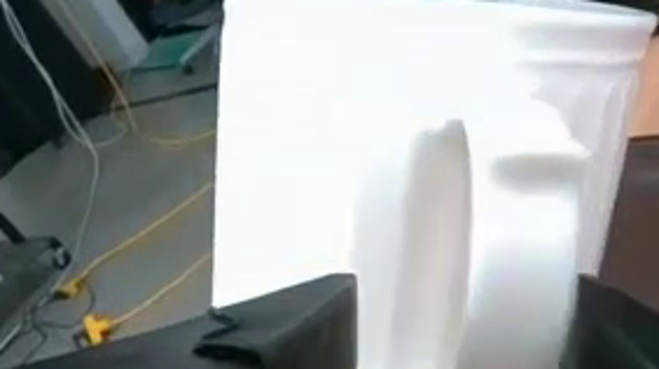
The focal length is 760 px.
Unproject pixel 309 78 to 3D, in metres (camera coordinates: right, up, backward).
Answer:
(-0.003, 0.019, -0.135)

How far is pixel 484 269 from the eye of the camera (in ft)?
0.315

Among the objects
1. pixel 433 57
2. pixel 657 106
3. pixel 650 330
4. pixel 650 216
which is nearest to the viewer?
pixel 650 330

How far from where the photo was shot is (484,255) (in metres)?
0.096

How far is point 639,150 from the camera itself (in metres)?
0.438

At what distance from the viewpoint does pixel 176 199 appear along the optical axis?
325.0 centimetres

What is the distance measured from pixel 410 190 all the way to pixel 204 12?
4.954 m

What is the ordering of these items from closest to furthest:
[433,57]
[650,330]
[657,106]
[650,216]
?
[650,330] → [433,57] → [650,216] → [657,106]

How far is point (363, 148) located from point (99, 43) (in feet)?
18.046

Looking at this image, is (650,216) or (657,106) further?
(657,106)

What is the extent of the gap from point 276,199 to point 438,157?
0.121 feet

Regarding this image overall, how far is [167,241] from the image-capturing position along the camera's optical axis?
2.963 metres

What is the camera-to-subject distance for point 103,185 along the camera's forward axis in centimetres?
390.5

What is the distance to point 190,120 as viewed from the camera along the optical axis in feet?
13.142

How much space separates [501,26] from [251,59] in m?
0.046

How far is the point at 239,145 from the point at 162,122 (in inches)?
164.80

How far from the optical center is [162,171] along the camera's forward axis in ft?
11.826

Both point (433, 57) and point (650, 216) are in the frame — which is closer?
point (433, 57)

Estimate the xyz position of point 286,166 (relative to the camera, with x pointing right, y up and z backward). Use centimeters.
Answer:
(-0.8, 0.3, -14.0)

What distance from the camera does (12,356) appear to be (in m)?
2.906

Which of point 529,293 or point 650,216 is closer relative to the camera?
point 529,293

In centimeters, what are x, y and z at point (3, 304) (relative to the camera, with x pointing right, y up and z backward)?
(-134.7, -50.0, -321.8)

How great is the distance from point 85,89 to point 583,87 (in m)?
5.290
